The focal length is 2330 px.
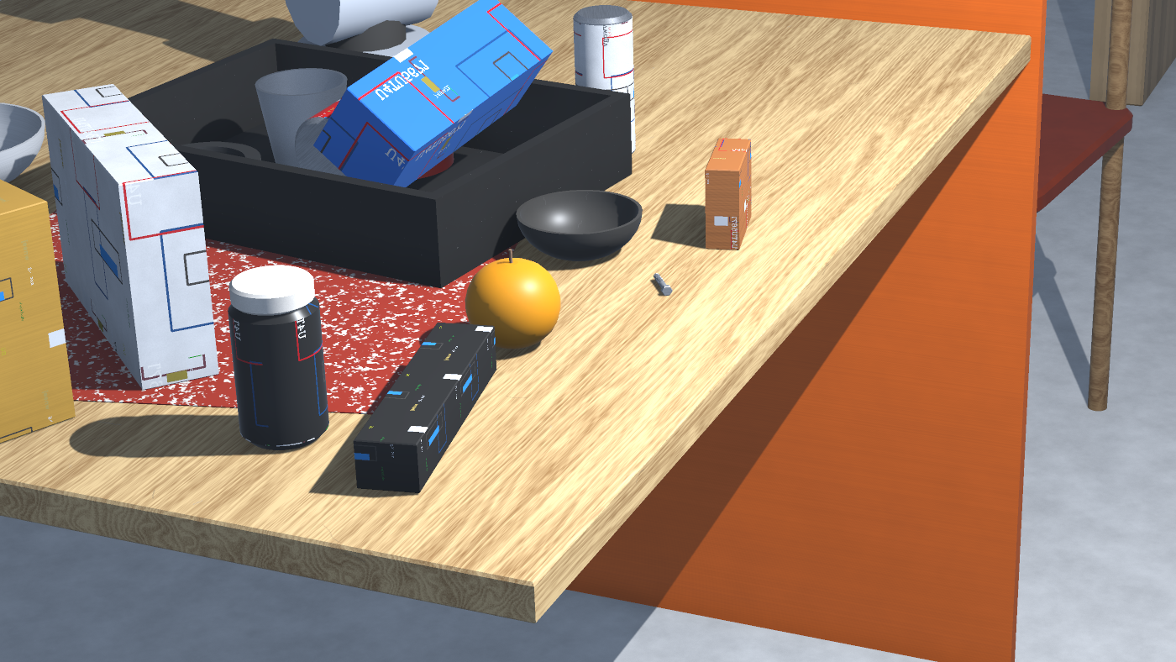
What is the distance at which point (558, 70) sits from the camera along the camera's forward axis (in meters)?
2.379

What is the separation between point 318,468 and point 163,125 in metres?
0.649

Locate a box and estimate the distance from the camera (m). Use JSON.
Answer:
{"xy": [433, 96], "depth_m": 1.918}

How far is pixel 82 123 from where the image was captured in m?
1.754

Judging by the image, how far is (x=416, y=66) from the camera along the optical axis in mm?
1930

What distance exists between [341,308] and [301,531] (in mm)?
363

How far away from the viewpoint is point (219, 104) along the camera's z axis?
7.142 ft

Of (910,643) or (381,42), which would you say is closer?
(381,42)

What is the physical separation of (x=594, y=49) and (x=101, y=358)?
563 millimetres

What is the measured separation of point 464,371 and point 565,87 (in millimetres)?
524

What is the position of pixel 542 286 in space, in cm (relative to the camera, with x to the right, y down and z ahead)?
(-3.4, -3.3, 170.8)

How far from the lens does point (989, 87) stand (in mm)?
2300

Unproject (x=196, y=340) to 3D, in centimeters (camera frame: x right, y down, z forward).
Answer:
(-28.5, 0.7, 169.1)

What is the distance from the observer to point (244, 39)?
99.18 inches

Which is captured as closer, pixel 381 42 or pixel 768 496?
pixel 381 42

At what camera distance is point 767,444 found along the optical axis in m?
2.761

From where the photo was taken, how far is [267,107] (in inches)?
81.80

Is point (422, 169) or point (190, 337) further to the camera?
point (422, 169)
